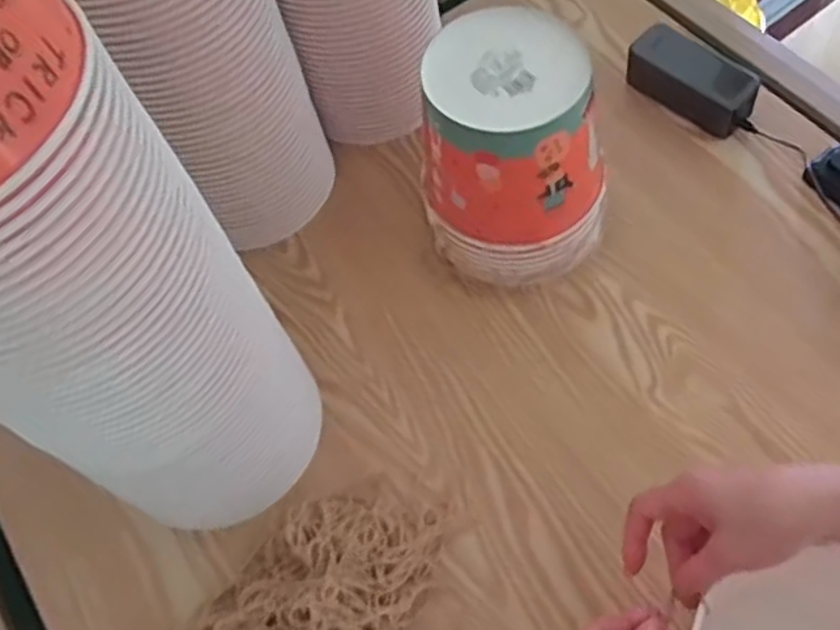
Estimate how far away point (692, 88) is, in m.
0.785
